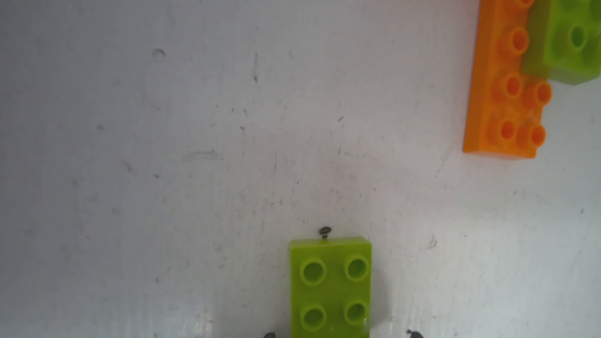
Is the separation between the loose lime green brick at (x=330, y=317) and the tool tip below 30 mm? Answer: Yes.
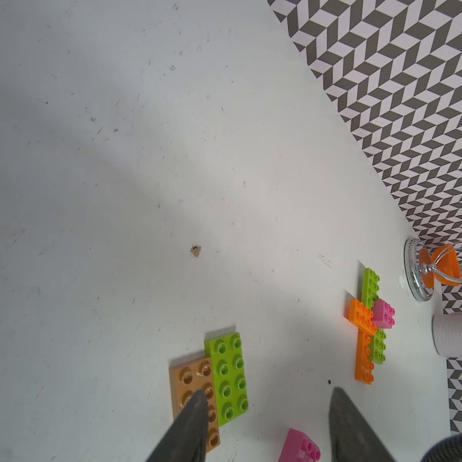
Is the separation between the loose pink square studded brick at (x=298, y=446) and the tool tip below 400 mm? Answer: Yes.
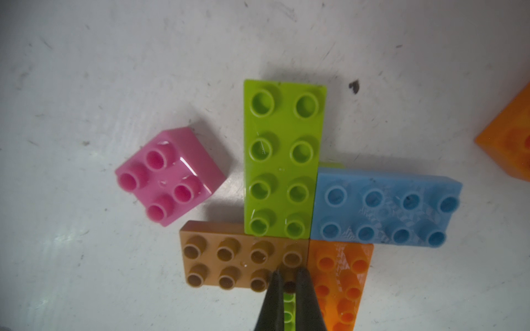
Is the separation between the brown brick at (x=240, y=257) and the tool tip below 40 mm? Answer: Yes.
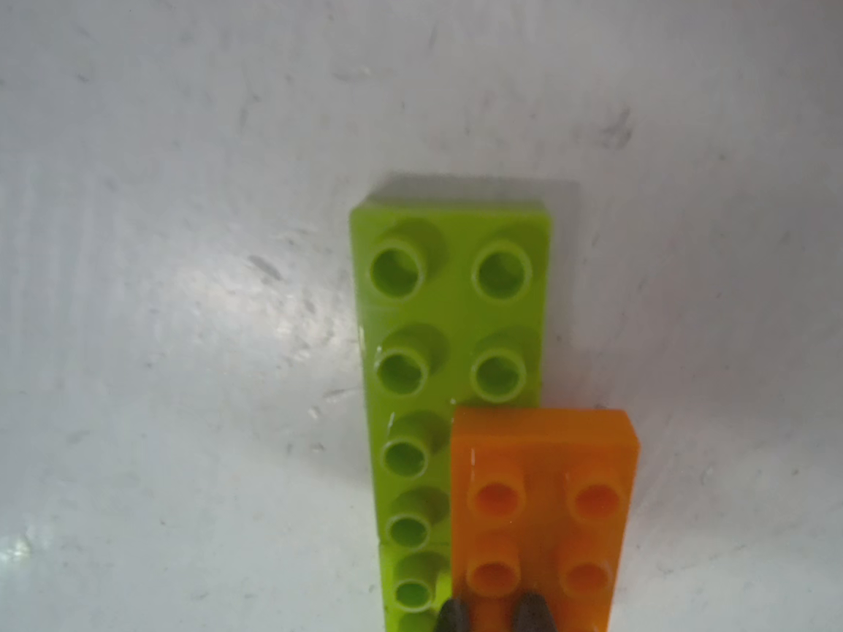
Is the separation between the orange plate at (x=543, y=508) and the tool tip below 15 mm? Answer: No.
